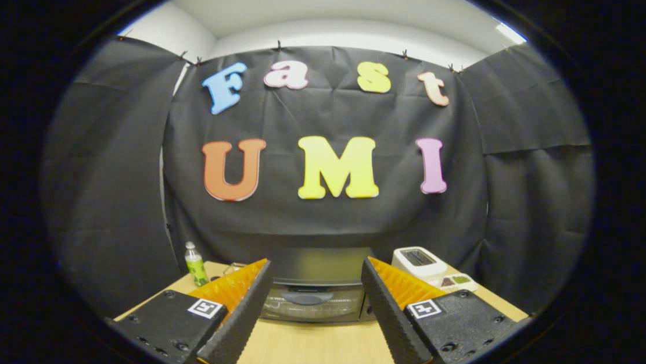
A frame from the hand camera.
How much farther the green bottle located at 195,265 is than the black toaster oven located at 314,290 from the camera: ten centimetres.
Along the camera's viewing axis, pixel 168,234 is seventy-two centimetres out.
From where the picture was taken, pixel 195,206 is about seventy-five centimetres away.
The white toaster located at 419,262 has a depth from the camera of forty-eight centimetres.
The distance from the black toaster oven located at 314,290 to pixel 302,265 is ten centimetres.
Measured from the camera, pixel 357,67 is ninety-one centimetres away.
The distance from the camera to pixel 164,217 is seventy-one centimetres.
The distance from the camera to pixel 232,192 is seventy-seven centimetres.
